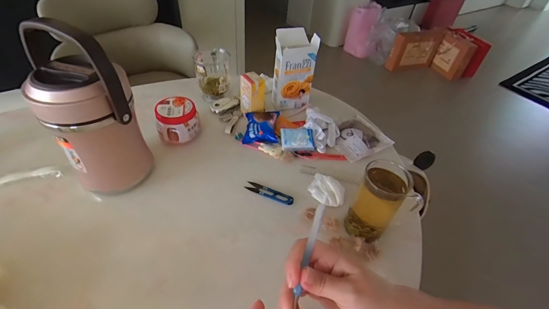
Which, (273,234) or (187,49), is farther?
(187,49)

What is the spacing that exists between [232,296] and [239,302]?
14 millimetres

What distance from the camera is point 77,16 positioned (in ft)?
3.767

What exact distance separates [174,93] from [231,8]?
1282 millimetres

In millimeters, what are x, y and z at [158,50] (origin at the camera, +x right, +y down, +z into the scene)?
(-540, -488, 1303)

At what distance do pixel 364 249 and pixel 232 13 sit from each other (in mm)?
1785

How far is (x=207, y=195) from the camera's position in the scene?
1.745 ft

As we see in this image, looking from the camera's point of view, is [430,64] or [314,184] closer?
[314,184]

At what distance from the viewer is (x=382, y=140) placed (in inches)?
26.28

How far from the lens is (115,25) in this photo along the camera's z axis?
125.9cm

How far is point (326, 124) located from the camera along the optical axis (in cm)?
67.6

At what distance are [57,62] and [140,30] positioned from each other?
1035mm

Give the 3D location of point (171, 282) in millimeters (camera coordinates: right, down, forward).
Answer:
(-154, 192, 417)

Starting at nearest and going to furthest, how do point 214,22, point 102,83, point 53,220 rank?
1. point 102,83
2. point 53,220
3. point 214,22

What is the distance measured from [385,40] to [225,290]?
8.438ft

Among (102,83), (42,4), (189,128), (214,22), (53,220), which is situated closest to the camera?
(102,83)

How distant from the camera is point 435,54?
2294 millimetres

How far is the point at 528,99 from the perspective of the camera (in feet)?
6.651

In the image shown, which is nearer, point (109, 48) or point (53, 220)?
point (53, 220)

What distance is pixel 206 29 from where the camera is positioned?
5.925 feet

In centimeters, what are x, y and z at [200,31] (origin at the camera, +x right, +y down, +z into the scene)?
(-47.9, -79.1, 179.8)

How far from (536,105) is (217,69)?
2.326 meters

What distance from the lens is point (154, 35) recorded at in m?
1.300
